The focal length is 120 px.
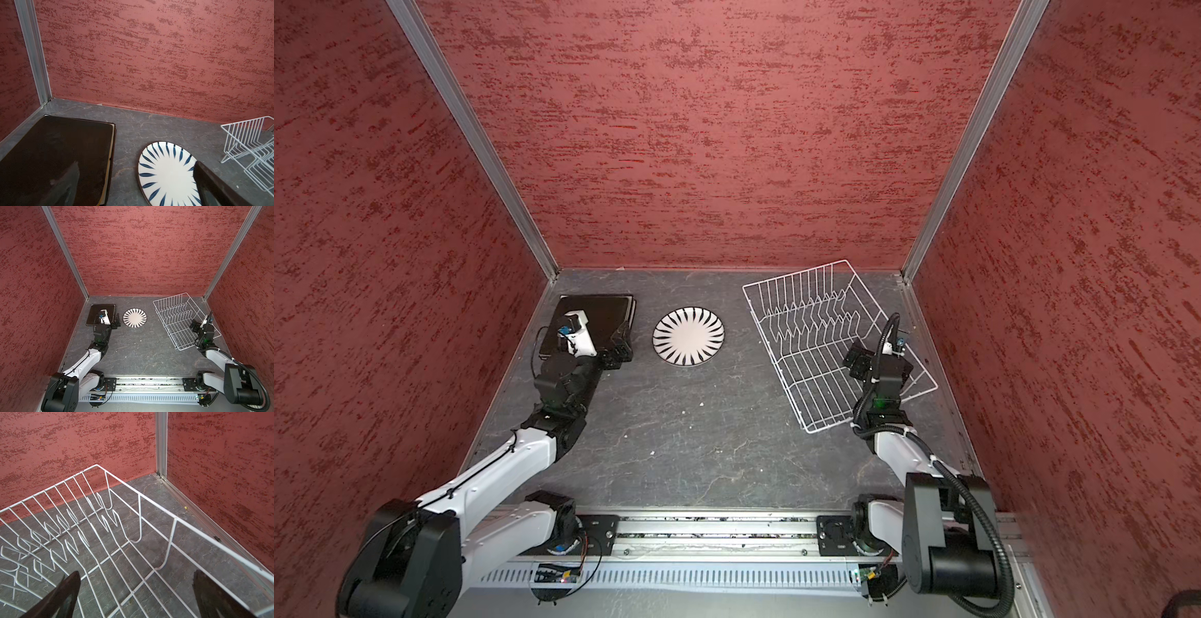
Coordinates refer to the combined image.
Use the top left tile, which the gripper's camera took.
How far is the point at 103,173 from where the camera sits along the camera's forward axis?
0.807 ft

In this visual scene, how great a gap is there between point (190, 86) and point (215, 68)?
4.40 inches

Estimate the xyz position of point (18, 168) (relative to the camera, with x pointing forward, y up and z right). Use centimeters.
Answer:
(22.0, -11.7, -22.8)

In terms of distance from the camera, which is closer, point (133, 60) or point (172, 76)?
point (133, 60)

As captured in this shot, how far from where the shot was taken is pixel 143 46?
16.77 inches

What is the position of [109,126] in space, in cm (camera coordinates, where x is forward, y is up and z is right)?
(35.6, -6.7, -8.4)

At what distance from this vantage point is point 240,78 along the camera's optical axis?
0.50 m

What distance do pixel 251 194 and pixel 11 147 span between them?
0.67 m

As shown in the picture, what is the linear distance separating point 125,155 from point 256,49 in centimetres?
60.3

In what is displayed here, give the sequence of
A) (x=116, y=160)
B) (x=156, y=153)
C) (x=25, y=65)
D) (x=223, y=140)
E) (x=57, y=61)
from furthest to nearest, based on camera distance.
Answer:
1. (x=223, y=140)
2. (x=57, y=61)
3. (x=25, y=65)
4. (x=156, y=153)
5. (x=116, y=160)

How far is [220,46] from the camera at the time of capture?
1.417 ft

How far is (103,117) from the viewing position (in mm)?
458

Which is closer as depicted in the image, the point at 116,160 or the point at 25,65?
the point at 116,160

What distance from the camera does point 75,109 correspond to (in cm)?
46.4

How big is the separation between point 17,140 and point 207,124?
0.72 metres

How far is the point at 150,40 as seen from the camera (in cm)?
41.6

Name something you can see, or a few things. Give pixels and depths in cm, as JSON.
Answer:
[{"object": "glossy black plate", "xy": [43, 151], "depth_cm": 25.5}]

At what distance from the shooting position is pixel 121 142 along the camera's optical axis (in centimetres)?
38.5
